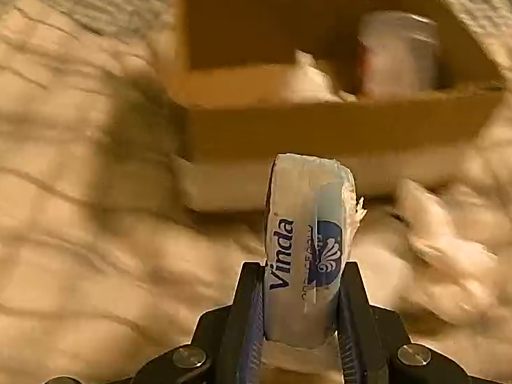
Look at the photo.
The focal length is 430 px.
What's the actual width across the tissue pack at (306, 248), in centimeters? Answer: 2 centimeters
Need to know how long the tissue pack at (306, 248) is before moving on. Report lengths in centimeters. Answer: 5 centimeters
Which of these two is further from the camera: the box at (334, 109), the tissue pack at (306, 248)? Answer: the box
